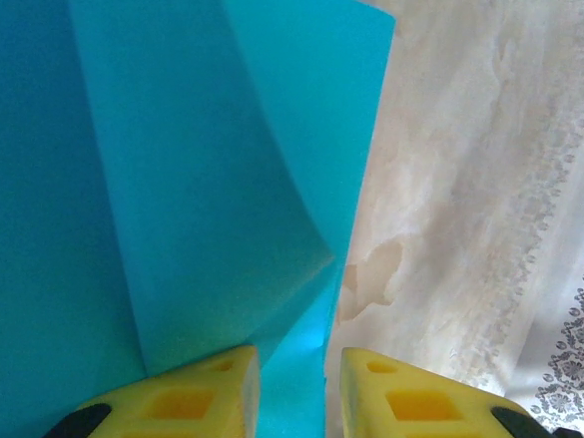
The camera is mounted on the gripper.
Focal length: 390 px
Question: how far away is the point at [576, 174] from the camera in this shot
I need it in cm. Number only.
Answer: 63.0

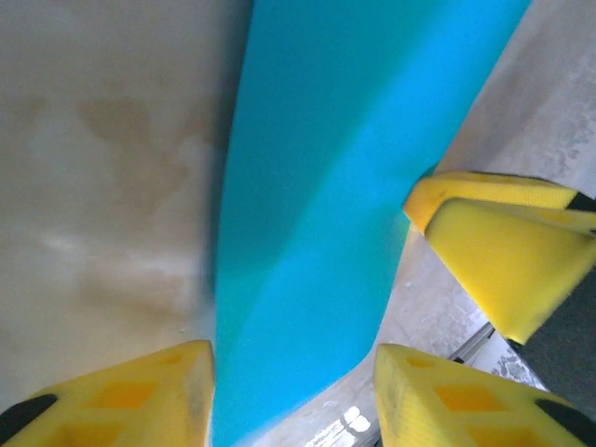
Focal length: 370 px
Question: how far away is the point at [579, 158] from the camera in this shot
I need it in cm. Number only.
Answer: 37.1

